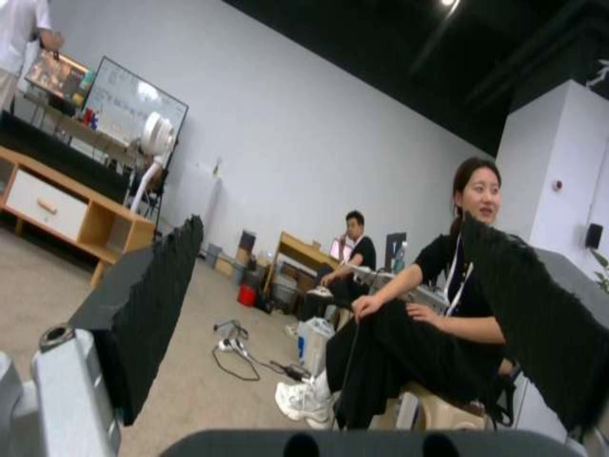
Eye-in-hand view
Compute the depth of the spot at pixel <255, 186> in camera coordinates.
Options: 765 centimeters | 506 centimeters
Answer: 506 centimeters
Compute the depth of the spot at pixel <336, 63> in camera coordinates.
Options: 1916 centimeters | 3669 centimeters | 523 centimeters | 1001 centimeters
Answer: 523 centimeters
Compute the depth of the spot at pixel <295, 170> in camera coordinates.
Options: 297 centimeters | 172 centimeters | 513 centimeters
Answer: 513 centimeters
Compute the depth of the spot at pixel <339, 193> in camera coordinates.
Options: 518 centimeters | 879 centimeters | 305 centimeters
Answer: 518 centimeters
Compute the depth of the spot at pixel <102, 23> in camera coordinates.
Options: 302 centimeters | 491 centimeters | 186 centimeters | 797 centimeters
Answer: 491 centimeters
